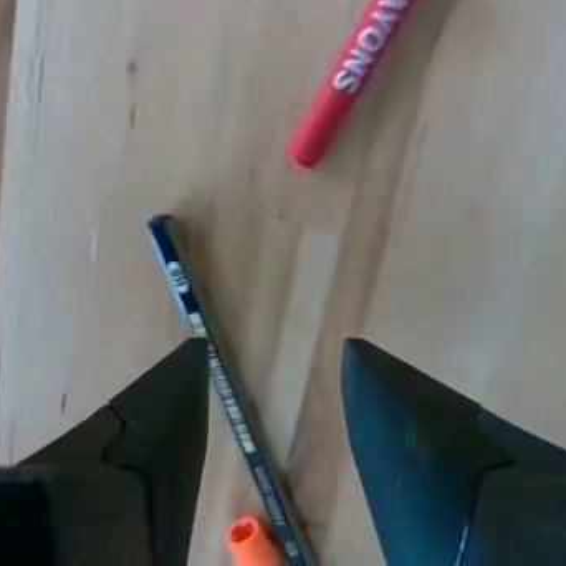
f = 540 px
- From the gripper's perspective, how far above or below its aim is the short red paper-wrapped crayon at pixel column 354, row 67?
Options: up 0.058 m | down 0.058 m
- up 0.058 m
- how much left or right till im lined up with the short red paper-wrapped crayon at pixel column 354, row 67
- right 0.017 m
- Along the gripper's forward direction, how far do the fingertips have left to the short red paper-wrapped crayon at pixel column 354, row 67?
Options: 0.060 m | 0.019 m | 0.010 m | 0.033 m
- 0.033 m
